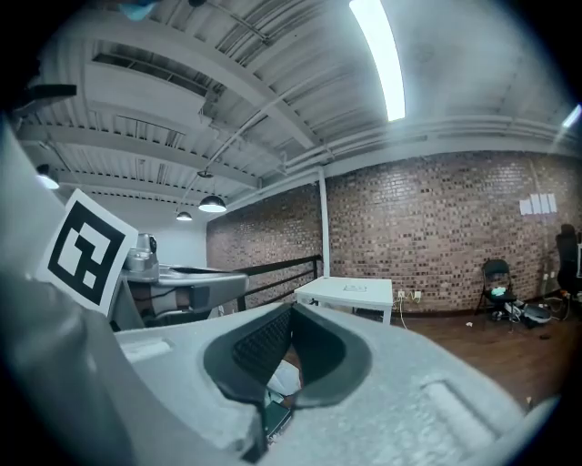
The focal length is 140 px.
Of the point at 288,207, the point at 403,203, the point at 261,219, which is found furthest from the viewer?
the point at 261,219

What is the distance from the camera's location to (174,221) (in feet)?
14.333

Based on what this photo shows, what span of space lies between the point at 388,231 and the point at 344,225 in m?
0.695

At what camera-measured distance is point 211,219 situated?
5.330 m

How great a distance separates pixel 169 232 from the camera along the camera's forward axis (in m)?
4.223

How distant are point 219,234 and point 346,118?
16.474 ft

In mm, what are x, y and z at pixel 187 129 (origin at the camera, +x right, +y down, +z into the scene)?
(-1624, -1614, 1515)

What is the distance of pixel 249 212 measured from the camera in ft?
12.154

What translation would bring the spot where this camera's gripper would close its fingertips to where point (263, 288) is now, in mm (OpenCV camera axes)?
(-299, 513, 1245)

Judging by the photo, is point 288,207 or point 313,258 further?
point 288,207

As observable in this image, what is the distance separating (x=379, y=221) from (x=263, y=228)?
249.9cm

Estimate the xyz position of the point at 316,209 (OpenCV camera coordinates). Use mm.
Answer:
(442, -447, 2496)

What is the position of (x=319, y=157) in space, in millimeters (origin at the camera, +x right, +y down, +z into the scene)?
(436, -1259, 2062)

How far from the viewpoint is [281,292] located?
9.481 feet

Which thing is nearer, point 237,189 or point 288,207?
point 288,207

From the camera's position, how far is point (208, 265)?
5.361 metres

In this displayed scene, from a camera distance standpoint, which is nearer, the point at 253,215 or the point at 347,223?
the point at 347,223

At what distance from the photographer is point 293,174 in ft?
8.788

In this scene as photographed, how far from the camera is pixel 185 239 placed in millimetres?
4713

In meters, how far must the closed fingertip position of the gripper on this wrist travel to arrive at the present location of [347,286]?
1.149

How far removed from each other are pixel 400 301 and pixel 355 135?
2.428 meters

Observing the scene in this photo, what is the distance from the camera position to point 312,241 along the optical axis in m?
2.523

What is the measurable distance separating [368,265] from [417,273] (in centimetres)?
72.5

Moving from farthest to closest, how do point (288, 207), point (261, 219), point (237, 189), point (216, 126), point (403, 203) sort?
point (237, 189) > point (261, 219) > point (288, 207) > point (403, 203) > point (216, 126)

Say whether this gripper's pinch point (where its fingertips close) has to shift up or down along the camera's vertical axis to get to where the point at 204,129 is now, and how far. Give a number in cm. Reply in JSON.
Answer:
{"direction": "up", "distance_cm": 134.3}

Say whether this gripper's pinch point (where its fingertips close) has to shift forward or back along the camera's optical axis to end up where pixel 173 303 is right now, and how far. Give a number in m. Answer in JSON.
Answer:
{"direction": "back", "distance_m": 0.019}

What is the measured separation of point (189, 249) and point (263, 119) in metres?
5.447
